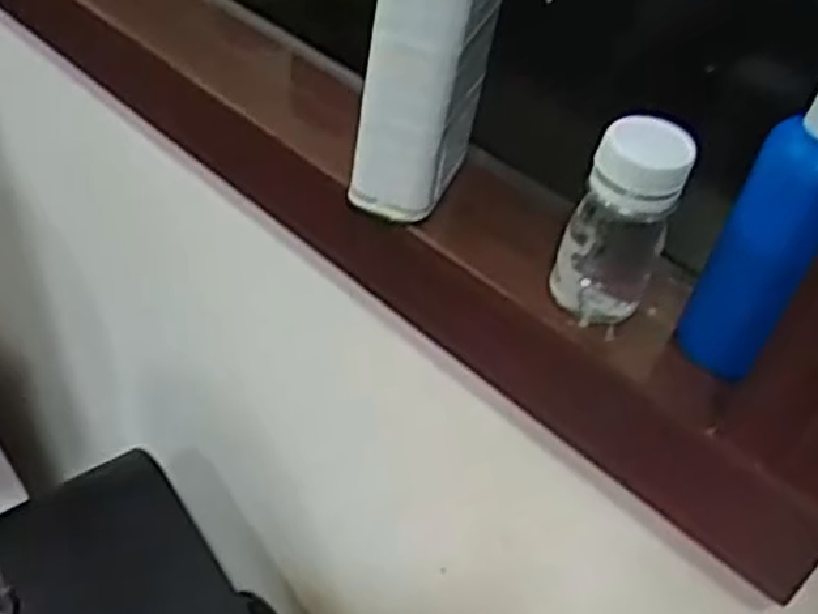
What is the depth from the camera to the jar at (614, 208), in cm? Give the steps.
Opposite edges: (661, 117), (579, 324)
True size parallel to the image plane ≈ 8.4 cm
Size in the image = sqrt((661 - 579)^2 + (324 - 117)^2) = 223 px
Focal length ≈ 960 px
Distance = focal length * true size / size in the image = 960 * 8.4 / 223 = 36.2 cm
